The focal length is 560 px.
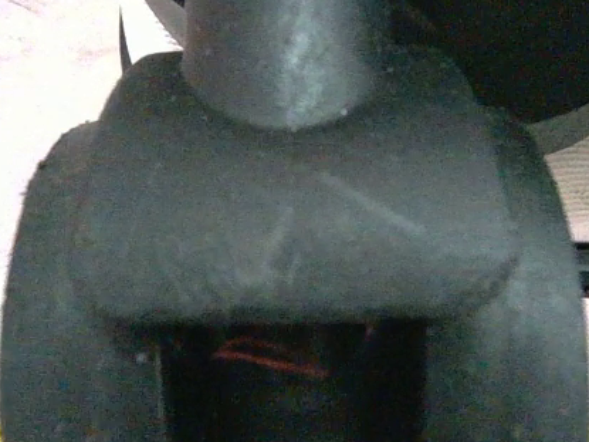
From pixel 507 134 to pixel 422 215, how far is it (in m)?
0.014

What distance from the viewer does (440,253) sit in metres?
0.042

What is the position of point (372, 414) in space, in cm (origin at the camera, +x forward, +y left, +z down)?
(6.4, -0.9, 2.2)

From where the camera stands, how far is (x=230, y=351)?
0.059m

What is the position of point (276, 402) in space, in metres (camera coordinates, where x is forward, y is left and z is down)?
(0.062, 0.002, 0.020)

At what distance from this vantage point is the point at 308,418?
63 millimetres

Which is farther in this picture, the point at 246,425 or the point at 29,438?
the point at 246,425

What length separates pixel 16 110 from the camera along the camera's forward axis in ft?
0.813

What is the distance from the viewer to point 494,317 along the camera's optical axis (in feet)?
0.143

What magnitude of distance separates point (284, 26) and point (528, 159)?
25 mm

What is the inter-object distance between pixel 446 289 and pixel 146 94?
0.105 feet

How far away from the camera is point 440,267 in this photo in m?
0.042

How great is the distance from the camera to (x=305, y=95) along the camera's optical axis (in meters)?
0.048

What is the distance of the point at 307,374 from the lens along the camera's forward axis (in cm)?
6.0

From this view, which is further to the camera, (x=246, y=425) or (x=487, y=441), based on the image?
(x=246, y=425)

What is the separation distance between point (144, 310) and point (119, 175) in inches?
0.45

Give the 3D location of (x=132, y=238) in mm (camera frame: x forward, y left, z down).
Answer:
(43, 12, 1)

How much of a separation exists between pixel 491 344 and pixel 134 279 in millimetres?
28

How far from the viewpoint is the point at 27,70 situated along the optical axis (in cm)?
25.0
